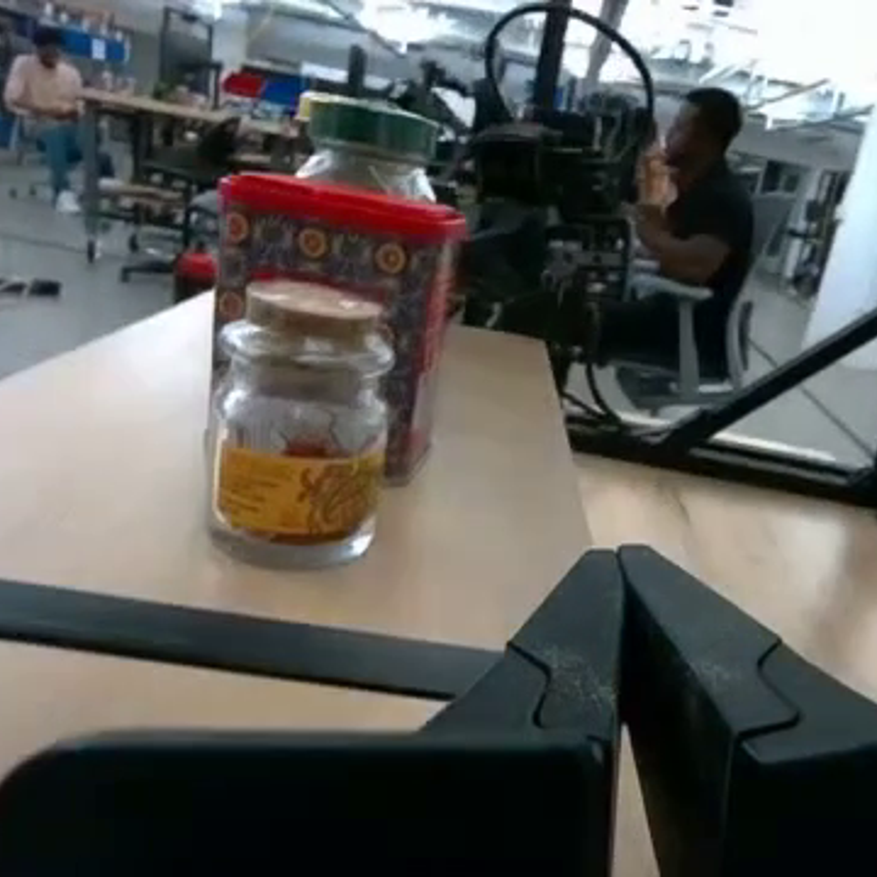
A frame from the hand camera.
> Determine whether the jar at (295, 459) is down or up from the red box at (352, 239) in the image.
down
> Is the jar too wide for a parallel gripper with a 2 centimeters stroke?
Yes.
